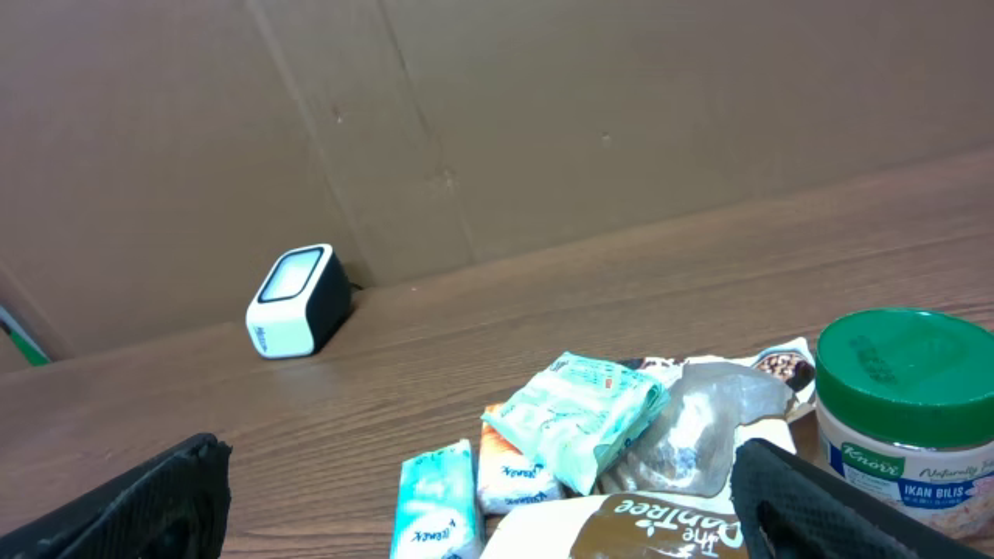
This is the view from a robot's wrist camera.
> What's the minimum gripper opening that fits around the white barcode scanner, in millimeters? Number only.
136
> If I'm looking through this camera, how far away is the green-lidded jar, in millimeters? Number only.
211
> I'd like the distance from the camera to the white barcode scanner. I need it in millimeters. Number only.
555
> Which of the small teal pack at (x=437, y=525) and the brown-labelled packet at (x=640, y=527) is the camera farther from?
small teal pack
